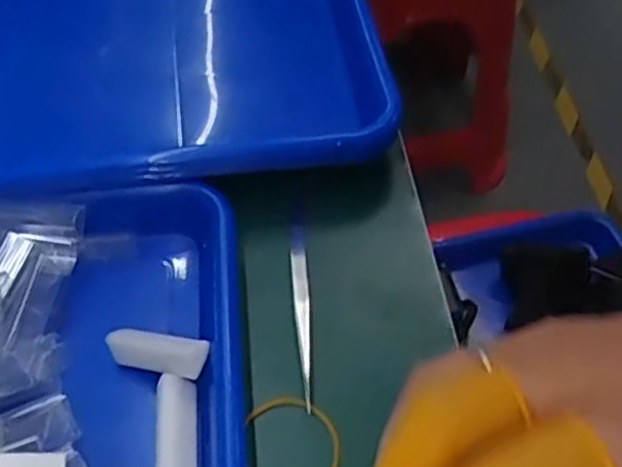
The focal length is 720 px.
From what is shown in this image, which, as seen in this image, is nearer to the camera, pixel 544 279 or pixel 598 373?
pixel 598 373

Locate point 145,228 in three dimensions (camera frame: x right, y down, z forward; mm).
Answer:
(-89, -2, 383)

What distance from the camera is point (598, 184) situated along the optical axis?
145.2cm

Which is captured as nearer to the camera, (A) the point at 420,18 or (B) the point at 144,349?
(B) the point at 144,349

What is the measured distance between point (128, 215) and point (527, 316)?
1.351ft

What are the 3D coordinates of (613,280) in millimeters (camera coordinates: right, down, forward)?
(267, 41, 644)

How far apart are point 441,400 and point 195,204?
0.729 ft

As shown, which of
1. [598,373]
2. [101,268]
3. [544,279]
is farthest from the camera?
[544,279]

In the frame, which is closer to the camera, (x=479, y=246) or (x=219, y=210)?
(x=219, y=210)

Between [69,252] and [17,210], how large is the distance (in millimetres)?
33

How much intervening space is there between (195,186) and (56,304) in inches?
3.63

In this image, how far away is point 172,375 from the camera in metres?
0.317

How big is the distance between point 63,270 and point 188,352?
90 millimetres

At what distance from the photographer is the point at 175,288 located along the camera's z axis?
36.6 centimetres

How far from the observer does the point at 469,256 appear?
705 mm

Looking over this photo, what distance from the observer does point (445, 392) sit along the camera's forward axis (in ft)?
0.609

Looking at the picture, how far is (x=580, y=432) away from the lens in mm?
164

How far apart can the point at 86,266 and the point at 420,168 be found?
3.700ft

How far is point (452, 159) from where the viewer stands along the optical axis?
145.4 centimetres

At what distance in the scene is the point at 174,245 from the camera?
38.0 centimetres

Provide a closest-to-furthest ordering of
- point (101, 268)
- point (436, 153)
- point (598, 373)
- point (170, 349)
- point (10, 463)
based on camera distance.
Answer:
point (598, 373) → point (10, 463) → point (170, 349) → point (101, 268) → point (436, 153)

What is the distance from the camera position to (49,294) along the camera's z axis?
1.144ft

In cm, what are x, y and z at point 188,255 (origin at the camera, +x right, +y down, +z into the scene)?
(-6.4, 1.1, 37.3)
